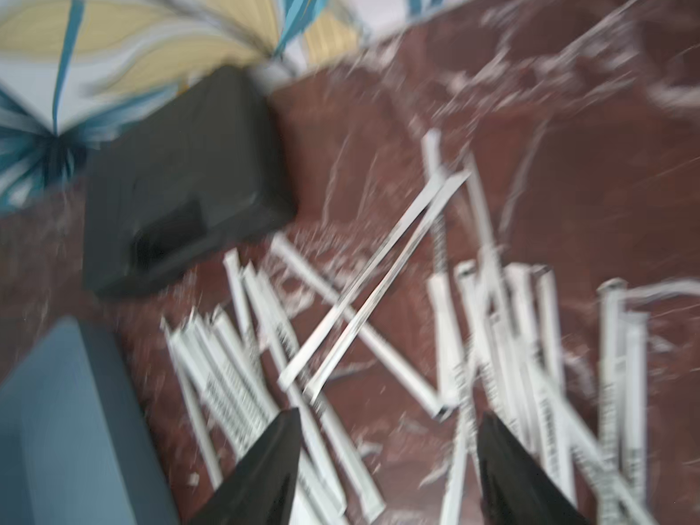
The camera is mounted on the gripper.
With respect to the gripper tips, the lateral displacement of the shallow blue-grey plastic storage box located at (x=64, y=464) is 339 mm to the left.
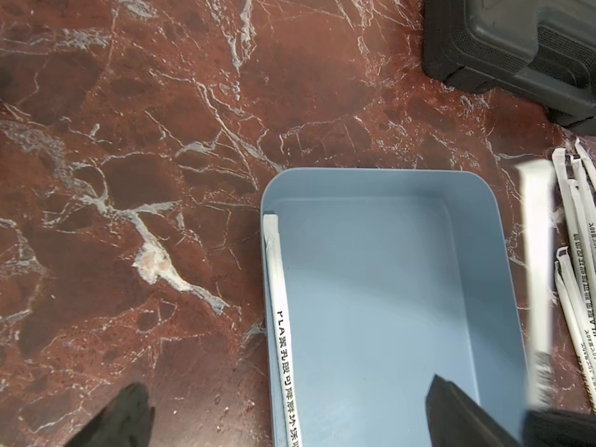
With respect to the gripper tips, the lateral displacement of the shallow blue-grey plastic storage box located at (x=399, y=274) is 86 mm to the right.
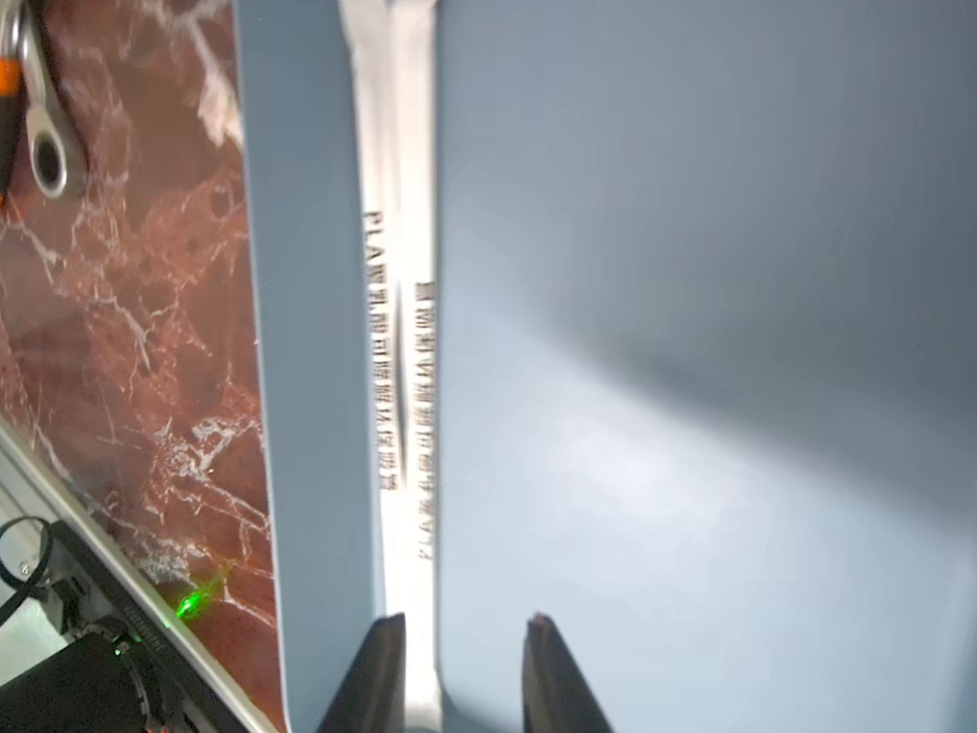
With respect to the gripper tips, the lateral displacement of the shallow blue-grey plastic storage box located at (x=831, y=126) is 78 mm to the right.
